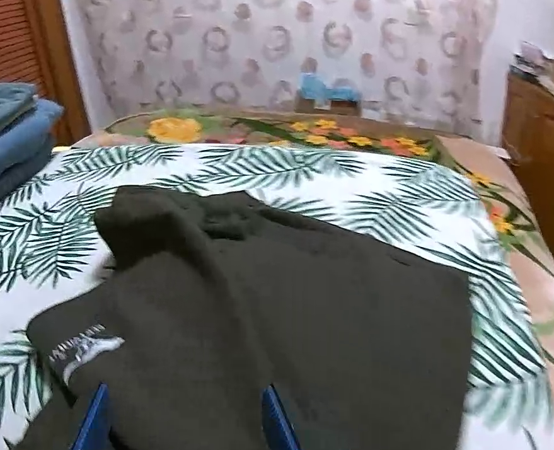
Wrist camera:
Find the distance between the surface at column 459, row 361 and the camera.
8.4 inches.
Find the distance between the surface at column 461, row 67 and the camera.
70.0 inches.
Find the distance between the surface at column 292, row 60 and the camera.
77.4 inches.
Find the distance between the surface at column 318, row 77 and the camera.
78.3 inches.
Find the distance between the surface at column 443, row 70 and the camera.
71.3 inches.
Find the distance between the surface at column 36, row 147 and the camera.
17.6 inches.
